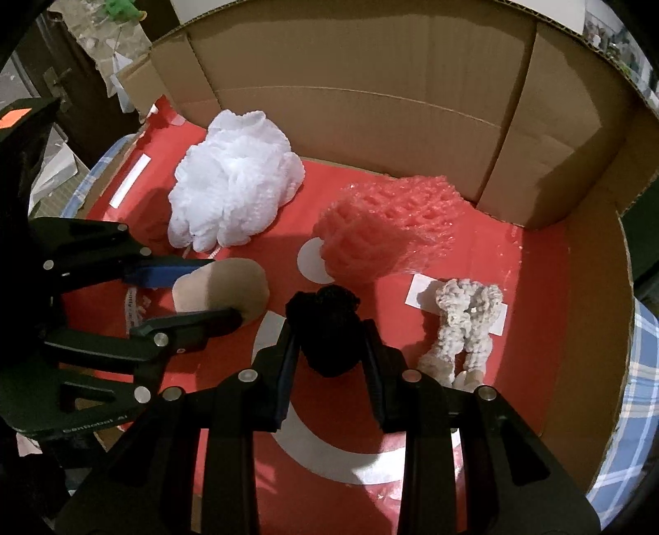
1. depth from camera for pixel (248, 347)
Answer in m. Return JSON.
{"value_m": 0.138}
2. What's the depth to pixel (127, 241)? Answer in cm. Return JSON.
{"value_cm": 11.5}
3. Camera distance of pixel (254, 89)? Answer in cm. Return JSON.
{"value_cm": 14.6}
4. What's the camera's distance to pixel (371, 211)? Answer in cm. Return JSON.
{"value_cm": 10.0}
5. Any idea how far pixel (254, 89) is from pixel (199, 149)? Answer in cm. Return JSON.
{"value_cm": 7.7}
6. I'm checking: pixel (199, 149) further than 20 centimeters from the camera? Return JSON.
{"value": false}
